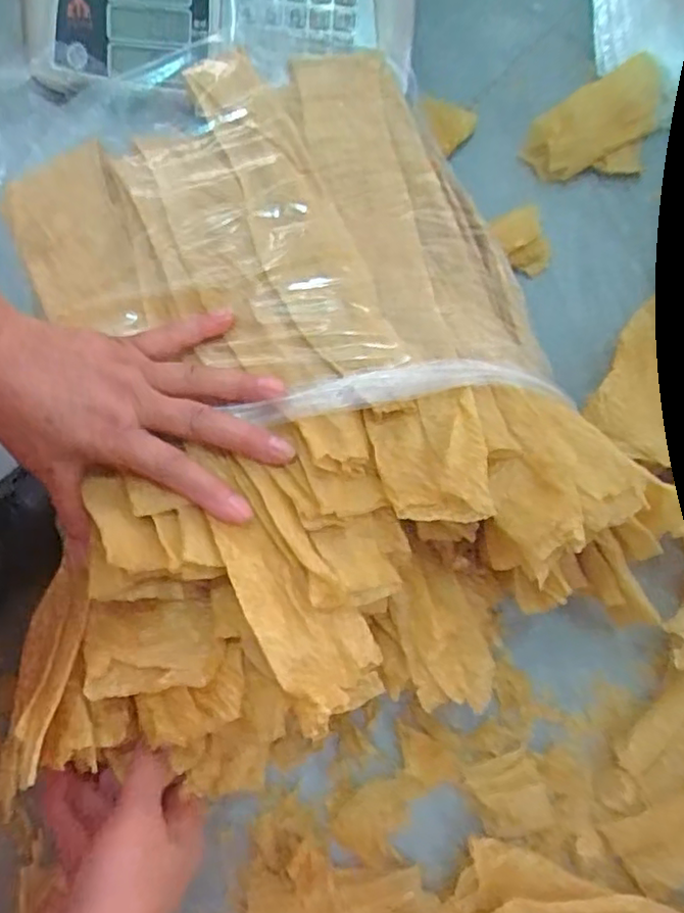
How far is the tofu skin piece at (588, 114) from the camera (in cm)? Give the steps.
Opposite edges: (522, 159), (662, 77)
Physical span ~ 14.6 cm
Span in pixels = sqrt((662 - 522)**2 + (159 - 77)**2) = 162 px
Focal length ~ 660 px
Distance from the camera = focal length * physical span / span in pixels = 660 * 14.6 / 162 = 59.5 cm
